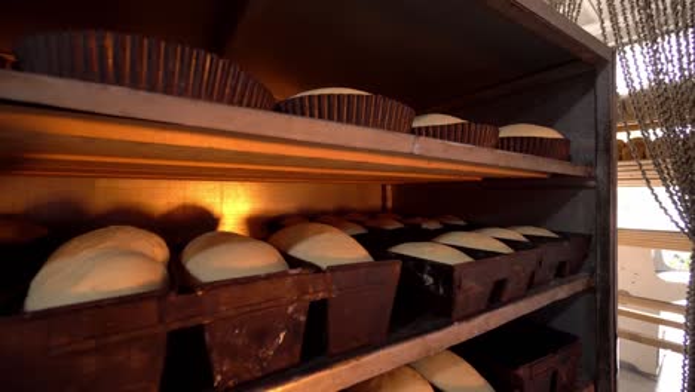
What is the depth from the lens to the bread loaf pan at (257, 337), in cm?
43.7
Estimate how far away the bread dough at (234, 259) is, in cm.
54.4
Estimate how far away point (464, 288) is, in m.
0.687
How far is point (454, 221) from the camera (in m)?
1.241
